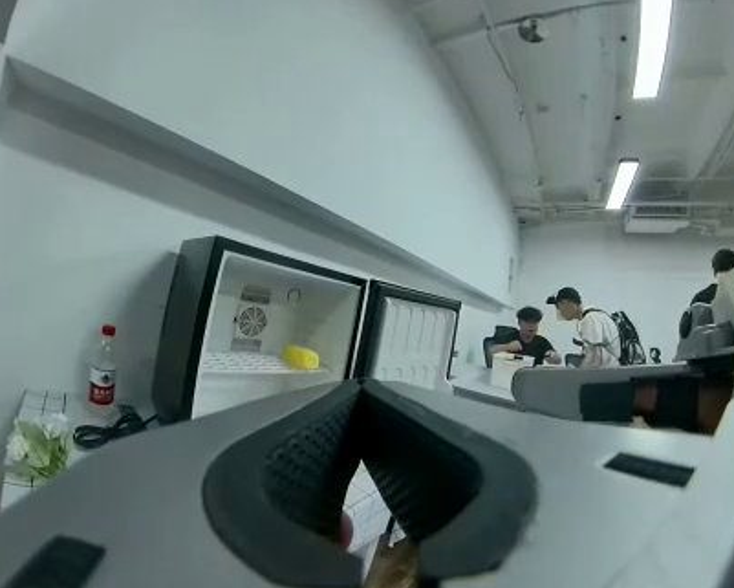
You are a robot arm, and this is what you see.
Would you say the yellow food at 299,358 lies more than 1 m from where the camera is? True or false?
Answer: False
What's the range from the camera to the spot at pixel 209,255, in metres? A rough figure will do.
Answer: 0.45 m
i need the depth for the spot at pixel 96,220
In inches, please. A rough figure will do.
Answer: 19 in
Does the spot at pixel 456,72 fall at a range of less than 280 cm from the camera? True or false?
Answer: True
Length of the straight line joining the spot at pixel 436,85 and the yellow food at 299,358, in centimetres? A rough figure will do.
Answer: 194 cm
